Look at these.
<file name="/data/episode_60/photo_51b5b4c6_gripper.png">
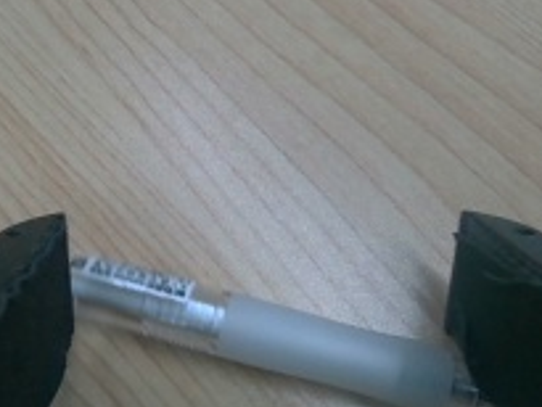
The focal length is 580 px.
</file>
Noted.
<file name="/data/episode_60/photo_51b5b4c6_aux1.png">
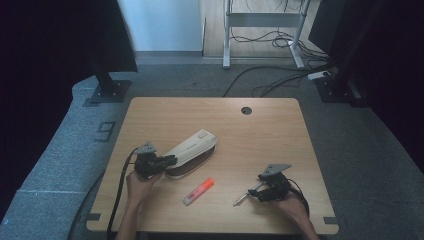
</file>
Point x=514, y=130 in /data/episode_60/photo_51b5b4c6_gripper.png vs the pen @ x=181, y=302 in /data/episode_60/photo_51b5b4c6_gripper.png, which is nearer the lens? pen @ x=181, y=302 in /data/episode_60/photo_51b5b4c6_gripper.png
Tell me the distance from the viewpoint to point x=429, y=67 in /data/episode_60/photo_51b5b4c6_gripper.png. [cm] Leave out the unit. 13.8
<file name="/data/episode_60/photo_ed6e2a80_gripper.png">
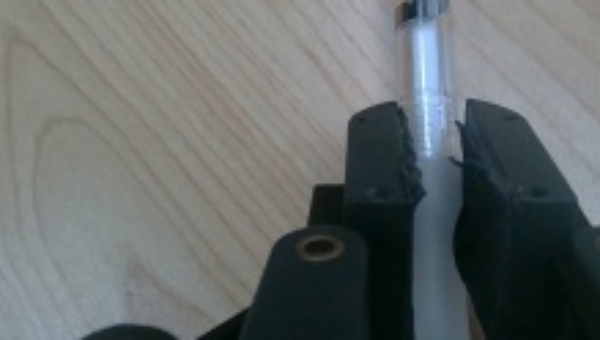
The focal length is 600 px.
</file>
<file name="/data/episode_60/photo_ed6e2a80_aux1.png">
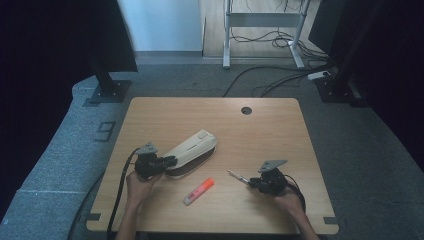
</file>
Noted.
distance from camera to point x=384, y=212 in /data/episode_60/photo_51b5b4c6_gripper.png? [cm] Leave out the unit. 12.1
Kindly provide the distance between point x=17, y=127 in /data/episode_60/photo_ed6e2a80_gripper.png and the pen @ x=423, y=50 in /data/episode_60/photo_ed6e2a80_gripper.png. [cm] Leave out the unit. 9.9
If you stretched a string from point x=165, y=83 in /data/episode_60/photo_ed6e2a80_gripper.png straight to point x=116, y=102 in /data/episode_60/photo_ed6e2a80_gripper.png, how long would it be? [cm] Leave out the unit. 1.2
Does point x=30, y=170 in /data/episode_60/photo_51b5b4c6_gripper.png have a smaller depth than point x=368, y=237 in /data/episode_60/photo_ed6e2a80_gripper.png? No.
